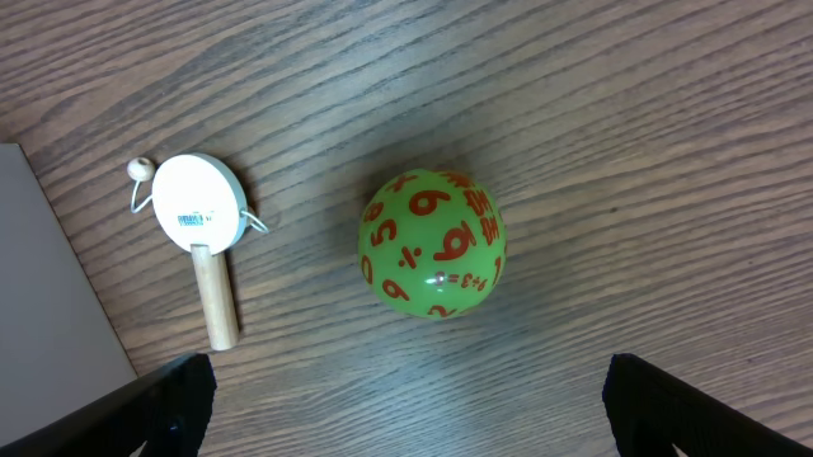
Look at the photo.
Q: Across the image, toward the wooden handle, which way does the green numbered ball need to go? Left or right?
1. left
2. right
A: 1
Q: Quick check: is the green numbered ball less than 100 millimetres wide?
1. Yes
2. No
A: 1
